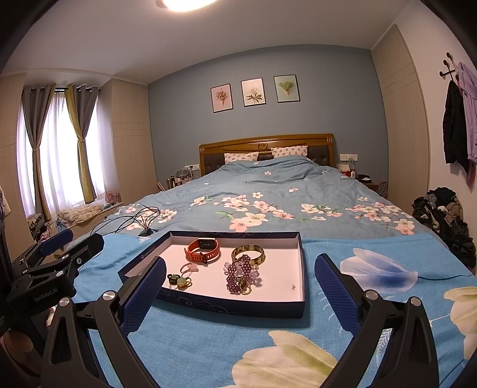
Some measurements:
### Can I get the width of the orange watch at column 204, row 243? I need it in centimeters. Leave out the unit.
7.0

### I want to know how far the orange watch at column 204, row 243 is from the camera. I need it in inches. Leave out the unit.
14.7

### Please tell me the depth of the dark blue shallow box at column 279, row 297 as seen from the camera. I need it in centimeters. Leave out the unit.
22.8

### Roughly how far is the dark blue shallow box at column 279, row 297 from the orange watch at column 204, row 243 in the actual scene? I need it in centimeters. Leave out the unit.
20.0

